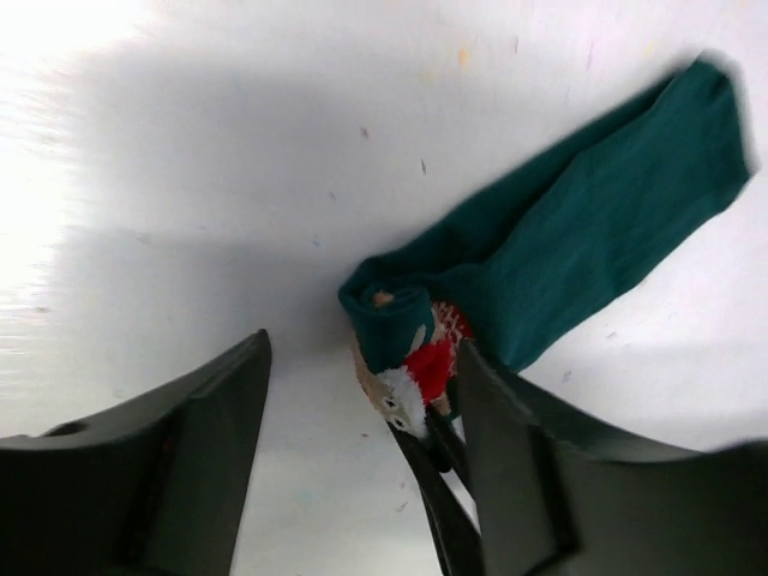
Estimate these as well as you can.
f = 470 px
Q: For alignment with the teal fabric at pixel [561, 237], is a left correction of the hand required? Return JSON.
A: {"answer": false}
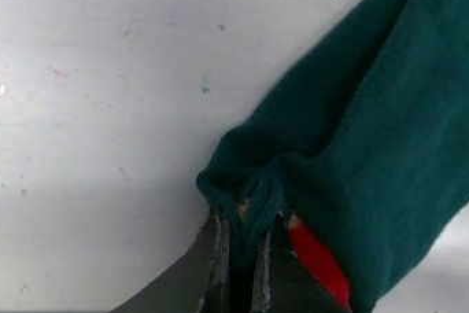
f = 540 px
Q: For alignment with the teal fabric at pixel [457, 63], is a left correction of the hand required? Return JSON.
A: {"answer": false}
